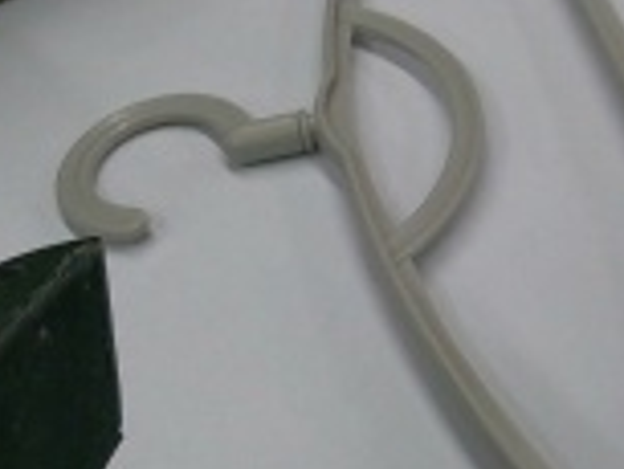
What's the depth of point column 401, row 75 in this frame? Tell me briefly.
Approximately 299mm.

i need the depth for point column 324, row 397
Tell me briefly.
It's roughly 222mm from the lens.

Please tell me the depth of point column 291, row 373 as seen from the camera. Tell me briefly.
Looks like 229mm.

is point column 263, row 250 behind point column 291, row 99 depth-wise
No

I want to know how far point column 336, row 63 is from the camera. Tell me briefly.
Approximately 294mm.

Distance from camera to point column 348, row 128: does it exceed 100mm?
Yes

